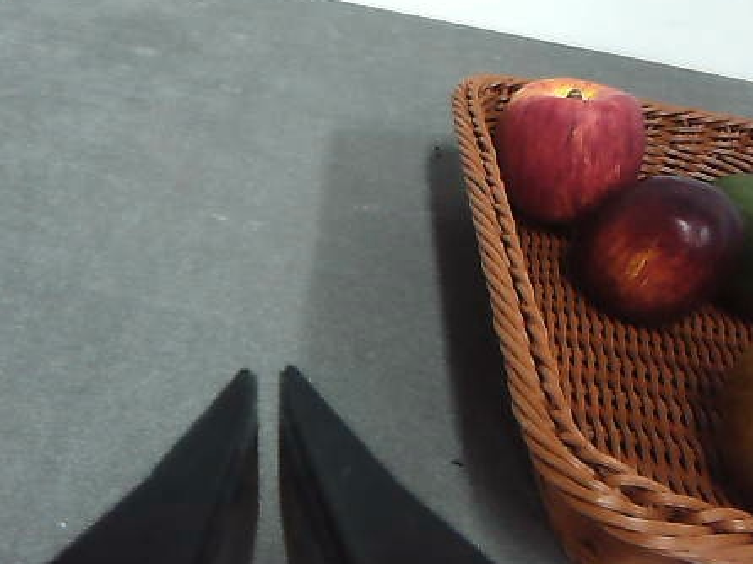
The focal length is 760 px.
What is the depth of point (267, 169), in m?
0.427
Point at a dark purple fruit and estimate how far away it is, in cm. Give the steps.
Pixel: (657, 245)
Opposite edges: (597, 300), (724, 194)
Span in pixels = √((724 - 597)² + (300 - 194)²) = 165 px
Physical span ≈ 6.8 cm
Depth = focal length · physical span / span in pixels = 760 · 6.8 / 165 = 31.3 cm
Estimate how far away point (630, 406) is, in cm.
29.6
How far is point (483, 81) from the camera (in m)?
0.419
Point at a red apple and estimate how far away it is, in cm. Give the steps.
Pixel: (569, 147)
Opposite edges: (565, 77), (577, 217)
Span in pixels = √((577 - 565)² + (217 - 77)²) = 141 px
Physical span ≈ 7.1 cm
Depth = focal length · physical span / span in pixels = 760 · 7.1 / 141 = 38.3 cm
